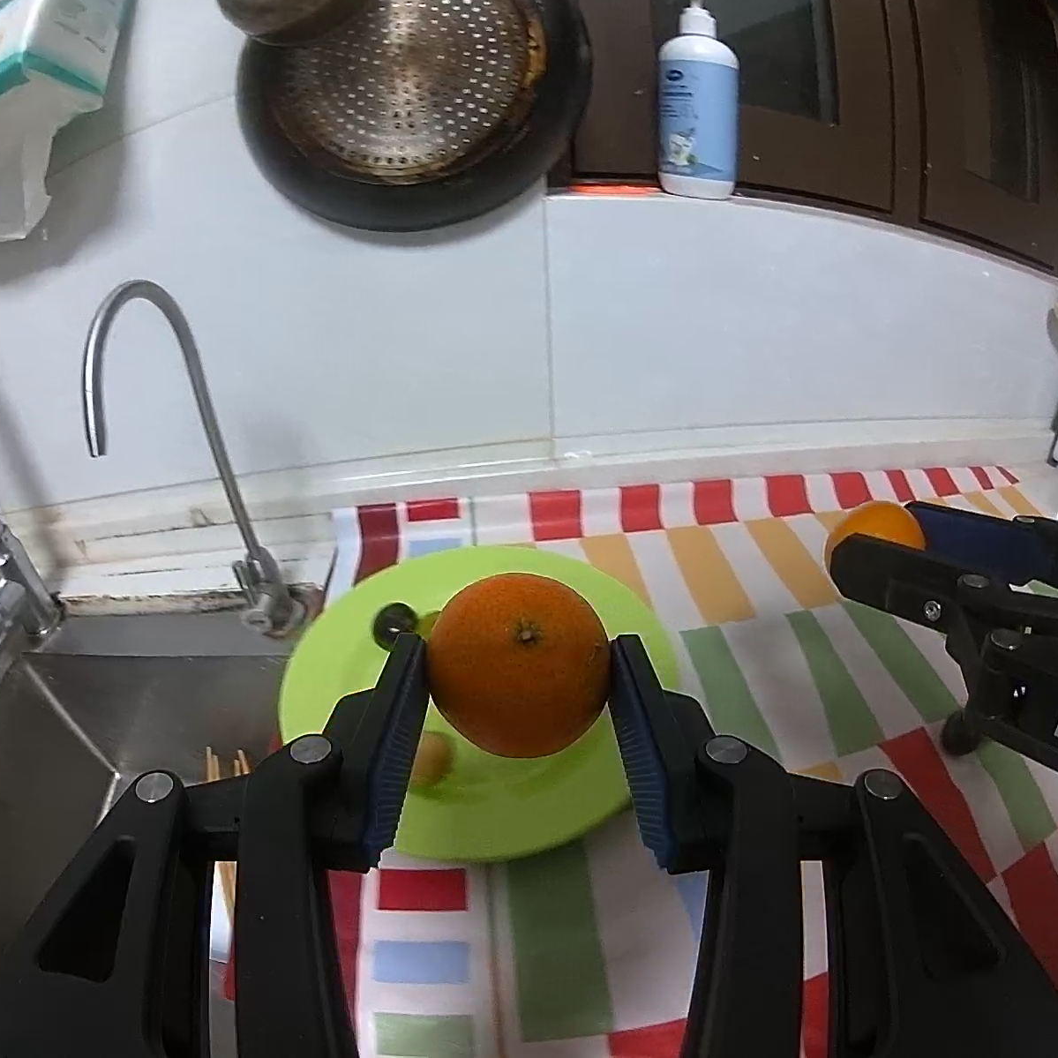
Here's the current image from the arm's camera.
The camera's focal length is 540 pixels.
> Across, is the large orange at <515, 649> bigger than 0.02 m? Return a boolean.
true
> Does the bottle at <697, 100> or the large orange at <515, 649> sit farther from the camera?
bottle
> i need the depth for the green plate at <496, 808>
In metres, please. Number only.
0.225
